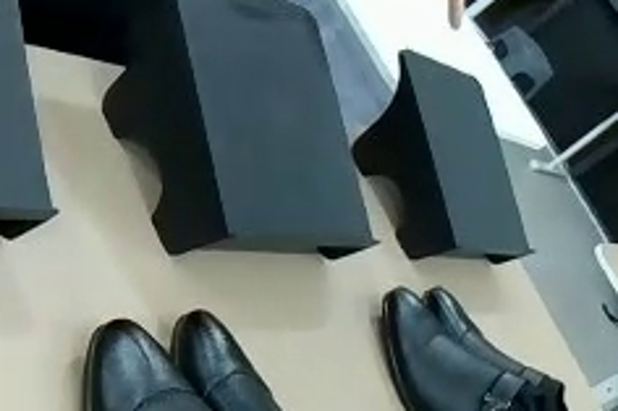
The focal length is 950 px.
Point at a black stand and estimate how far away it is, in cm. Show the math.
Location: (436, 145)
Edges: (401, 73), (461, 254)
Size in the image = sqrt((461 - 401)^2 + (254 - 73)^2) = 191 px
Physical size: about 22.1 cm
Depth = focal length * physical size / size in the image = 950 * 22.1 / 191 = 109.9 cm
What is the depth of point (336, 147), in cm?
88.6
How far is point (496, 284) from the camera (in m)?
1.212
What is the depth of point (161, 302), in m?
0.707
